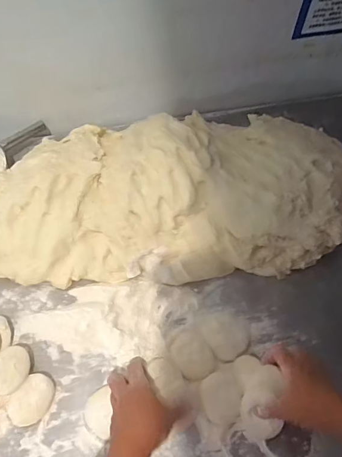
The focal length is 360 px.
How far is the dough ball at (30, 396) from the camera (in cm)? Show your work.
Opposite edges: (52, 379), (11, 422)
Actual size ≈ 8.2 cm
Size in the image = √((52 − 11)² + (422 − 379)²) = 59 px
Distance = focal length × actual size ÷ size in the image = 360 × 8.2 ÷ 59 = 50.0 cm
